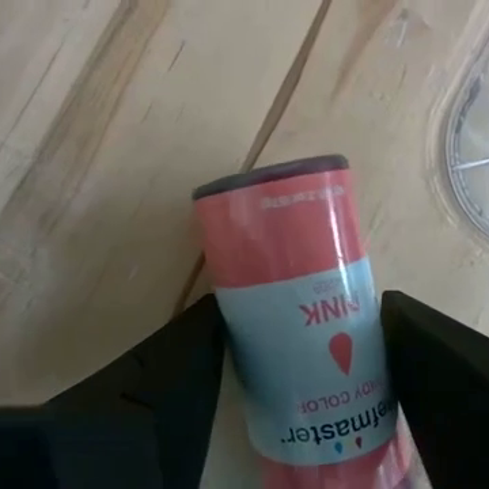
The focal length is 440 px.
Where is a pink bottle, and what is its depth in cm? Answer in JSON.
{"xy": [300, 306], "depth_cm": 8.6}
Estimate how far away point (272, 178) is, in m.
0.084
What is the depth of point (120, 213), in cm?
10.2
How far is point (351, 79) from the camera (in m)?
0.122
